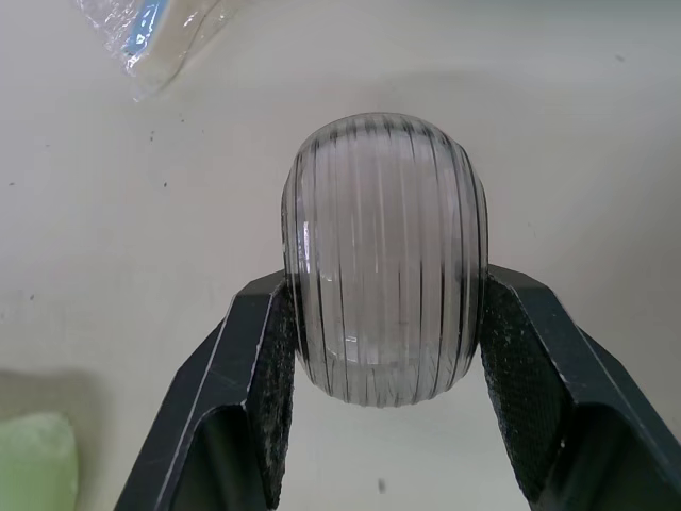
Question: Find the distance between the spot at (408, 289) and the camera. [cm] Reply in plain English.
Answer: The camera is separated from the spot at (408, 289) by 8.0 centimeters.

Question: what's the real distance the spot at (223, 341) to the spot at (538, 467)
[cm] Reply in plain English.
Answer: Taking depth into account, the spot at (223, 341) and the spot at (538, 467) are 5.4 centimeters apart.

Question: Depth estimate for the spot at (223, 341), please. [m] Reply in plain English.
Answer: The depth of the spot at (223, 341) is 0.068 meters.

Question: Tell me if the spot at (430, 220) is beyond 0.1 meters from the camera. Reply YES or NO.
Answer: NO

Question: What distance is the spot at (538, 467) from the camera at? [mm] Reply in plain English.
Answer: The spot at (538, 467) lies at roughly 65 millimeters from the camera.

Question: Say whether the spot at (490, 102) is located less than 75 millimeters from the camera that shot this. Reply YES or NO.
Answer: NO

